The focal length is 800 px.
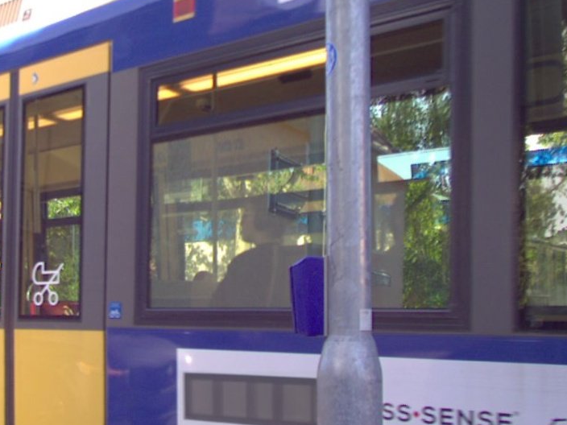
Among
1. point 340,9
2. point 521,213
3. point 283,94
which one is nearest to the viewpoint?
point 340,9

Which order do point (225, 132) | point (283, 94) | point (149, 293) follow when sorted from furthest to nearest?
point (225, 132)
point (149, 293)
point (283, 94)

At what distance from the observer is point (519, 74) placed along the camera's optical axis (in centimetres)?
532

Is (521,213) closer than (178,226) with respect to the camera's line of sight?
Yes

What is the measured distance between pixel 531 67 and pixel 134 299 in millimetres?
2797

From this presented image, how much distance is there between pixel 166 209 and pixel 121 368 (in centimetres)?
80

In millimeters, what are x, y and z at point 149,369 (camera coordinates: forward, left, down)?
(3798, 644, 738)

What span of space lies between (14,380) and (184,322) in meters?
1.24

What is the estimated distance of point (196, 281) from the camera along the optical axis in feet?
12.3

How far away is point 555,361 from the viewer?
288cm

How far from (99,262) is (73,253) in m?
0.16

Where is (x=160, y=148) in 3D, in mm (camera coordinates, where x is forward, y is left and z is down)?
(6863, 1058, -531)

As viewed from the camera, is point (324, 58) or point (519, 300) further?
point (519, 300)

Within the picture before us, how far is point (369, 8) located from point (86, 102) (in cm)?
255

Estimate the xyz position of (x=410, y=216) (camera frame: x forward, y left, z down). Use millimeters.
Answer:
(3217, -466, 24)

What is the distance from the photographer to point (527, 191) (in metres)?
2.87

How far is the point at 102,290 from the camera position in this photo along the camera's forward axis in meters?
4.35

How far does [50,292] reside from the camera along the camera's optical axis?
4.23 meters

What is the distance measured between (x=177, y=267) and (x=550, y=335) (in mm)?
1622

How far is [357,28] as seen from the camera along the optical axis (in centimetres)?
201

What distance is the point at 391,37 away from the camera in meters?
2.02

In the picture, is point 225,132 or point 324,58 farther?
point 225,132

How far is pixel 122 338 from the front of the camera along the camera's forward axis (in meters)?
3.90
